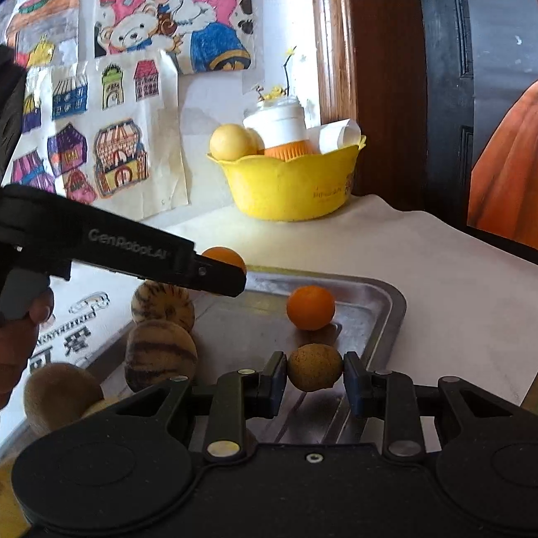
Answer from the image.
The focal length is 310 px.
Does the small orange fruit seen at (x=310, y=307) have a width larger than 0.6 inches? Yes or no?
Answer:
yes
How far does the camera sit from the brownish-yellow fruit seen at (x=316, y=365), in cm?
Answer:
roughly 12.5 centimeters
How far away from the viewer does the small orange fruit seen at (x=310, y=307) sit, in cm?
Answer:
roughly 20.6 centimeters
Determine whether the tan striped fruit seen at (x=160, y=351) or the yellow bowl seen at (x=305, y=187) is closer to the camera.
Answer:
the tan striped fruit
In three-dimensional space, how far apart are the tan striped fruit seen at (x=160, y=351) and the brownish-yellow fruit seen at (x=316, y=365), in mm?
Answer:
roughly 93 millimeters
